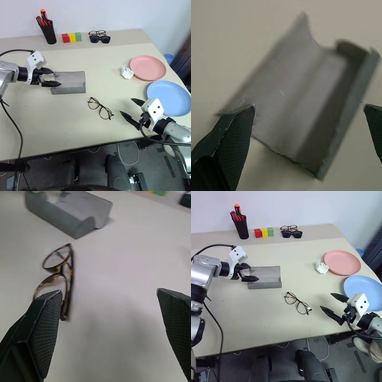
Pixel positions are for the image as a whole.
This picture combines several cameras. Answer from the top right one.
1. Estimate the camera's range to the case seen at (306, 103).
~182 millimeters.
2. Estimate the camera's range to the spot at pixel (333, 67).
~198 millimeters.
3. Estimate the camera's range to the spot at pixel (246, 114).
~88 millimeters.
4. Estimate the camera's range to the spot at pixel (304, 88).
~191 millimeters.
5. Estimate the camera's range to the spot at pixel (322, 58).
~205 millimeters.
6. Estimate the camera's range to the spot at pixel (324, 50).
~208 millimeters.
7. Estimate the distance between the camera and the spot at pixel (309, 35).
~220 millimeters.
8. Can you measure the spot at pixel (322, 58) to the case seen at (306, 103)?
~67 millimeters.
